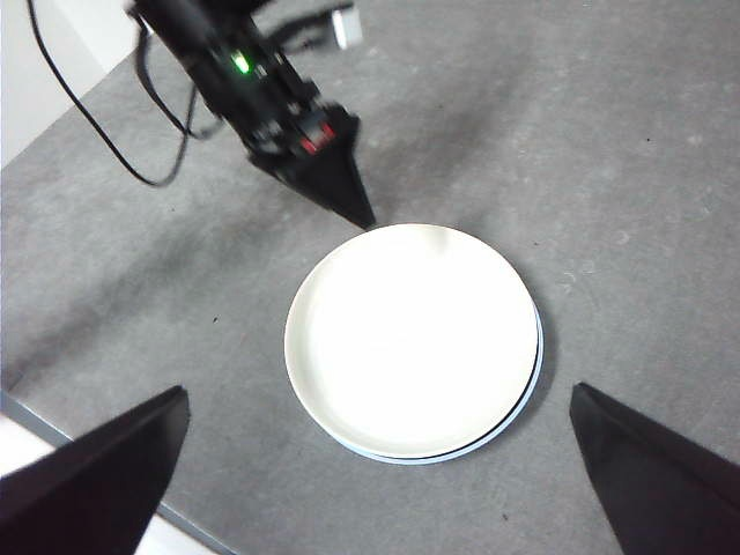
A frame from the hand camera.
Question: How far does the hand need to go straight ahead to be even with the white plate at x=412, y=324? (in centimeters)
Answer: 30.1 cm

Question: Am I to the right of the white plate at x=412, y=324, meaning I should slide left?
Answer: no

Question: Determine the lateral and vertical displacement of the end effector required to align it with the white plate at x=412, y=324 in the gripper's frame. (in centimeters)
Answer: 2.8 cm to the right, 13.1 cm down

